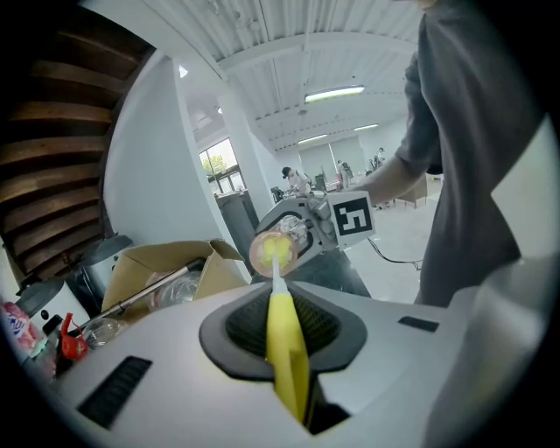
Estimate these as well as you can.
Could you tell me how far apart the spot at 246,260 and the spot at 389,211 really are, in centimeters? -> 338.7
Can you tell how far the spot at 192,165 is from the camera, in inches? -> 28.3
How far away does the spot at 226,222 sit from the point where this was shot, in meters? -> 1.048
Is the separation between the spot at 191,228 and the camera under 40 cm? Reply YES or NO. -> NO
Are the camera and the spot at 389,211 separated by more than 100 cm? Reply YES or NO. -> YES
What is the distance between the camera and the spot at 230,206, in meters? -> 1.157
